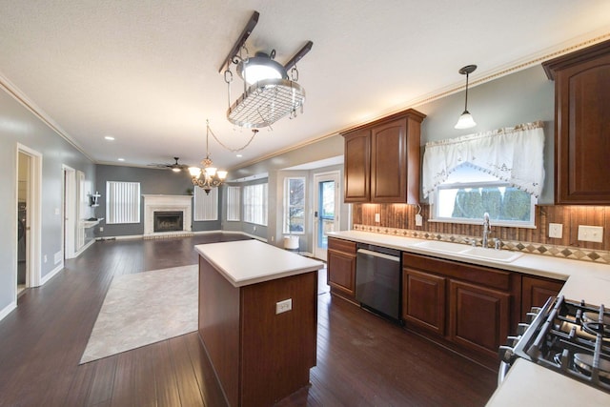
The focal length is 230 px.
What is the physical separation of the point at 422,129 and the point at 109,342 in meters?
4.05

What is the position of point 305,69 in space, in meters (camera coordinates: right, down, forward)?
(0.00, -1.29, 2.24)

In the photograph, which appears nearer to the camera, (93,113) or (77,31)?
(77,31)

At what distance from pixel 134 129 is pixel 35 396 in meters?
3.83

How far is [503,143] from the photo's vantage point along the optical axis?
2.22 meters

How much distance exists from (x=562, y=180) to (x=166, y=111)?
431 centimetres

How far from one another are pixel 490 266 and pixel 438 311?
62cm

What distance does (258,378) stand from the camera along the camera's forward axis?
1.50 meters

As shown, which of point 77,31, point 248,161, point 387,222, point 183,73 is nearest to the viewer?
point 77,31

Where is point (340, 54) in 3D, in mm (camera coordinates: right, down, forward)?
(312, -1296, 2031)

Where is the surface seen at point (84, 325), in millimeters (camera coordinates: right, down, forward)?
(-2382, 1317, 2516)

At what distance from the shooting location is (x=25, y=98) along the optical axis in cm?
291

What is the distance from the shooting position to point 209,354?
2025 millimetres

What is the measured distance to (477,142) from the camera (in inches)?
94.2

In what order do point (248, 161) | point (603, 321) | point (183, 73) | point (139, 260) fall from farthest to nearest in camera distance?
point (248, 161), point (139, 260), point (183, 73), point (603, 321)

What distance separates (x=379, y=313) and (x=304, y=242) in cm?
318

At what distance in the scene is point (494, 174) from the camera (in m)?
2.27

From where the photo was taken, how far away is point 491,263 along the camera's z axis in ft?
6.02

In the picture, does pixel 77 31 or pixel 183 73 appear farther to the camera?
pixel 183 73

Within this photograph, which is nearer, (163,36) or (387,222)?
(163,36)

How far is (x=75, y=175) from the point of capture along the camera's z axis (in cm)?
539

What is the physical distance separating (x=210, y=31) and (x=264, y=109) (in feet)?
2.22

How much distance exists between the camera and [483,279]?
6.18ft
